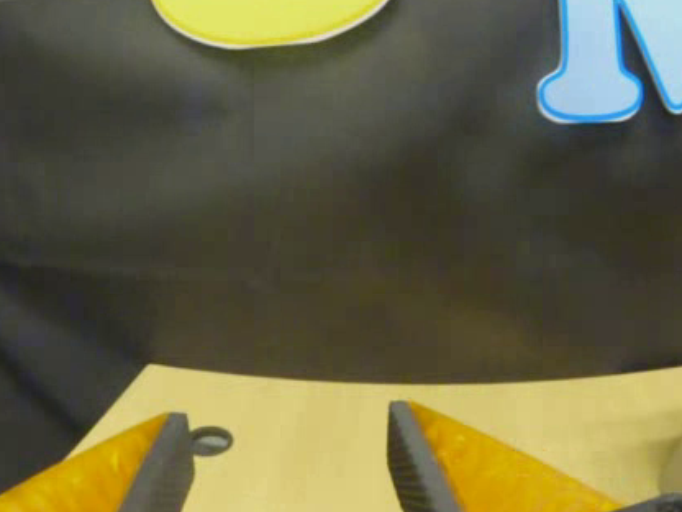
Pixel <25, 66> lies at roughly 54 centimeters from the camera.
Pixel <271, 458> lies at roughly 57 centimeters from the camera.
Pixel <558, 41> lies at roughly 47 centimeters from the camera.
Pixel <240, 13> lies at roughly 49 centimeters from the camera.
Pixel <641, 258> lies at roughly 55 centimeters from the camera.
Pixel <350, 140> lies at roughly 54 centimeters from the camera.
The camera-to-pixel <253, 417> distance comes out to 64 centimeters.
